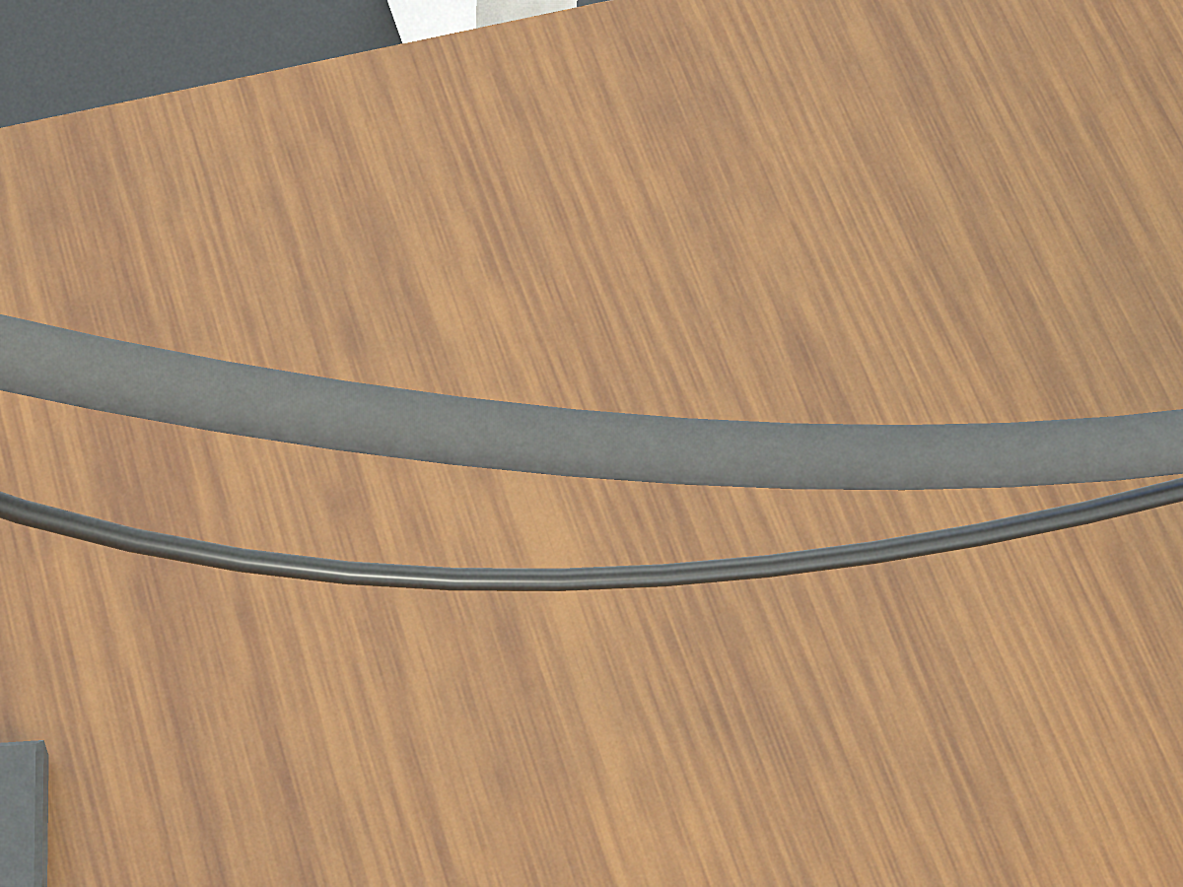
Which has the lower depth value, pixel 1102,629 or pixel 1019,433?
Pixel 1019,433
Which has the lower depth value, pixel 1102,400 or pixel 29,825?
Pixel 29,825
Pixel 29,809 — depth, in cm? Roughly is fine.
Roughly 72 cm
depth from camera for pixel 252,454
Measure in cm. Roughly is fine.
Roughly 80 cm
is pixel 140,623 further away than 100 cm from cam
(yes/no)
No
